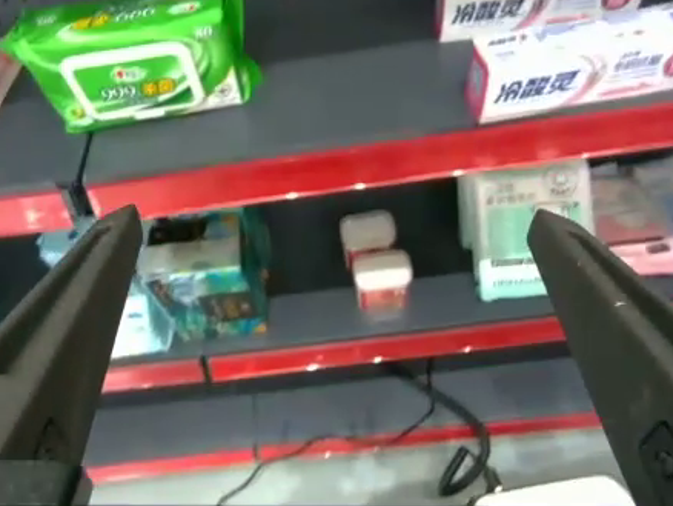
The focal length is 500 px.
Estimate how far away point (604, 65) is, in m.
0.383
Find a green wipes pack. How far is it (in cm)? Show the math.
Location: (132, 59)
Opposite edges: (34, 75), (241, 38)
Span in the image = sqrt((241 - 34)^2 + (75 - 38)^2) = 210 px
Real span: about 18.5 cm
Distance = focal length * real span / span in the image = 500 * 18.5 / 210 = 44.0 cm
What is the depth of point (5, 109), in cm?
53.0
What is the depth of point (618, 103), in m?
0.410
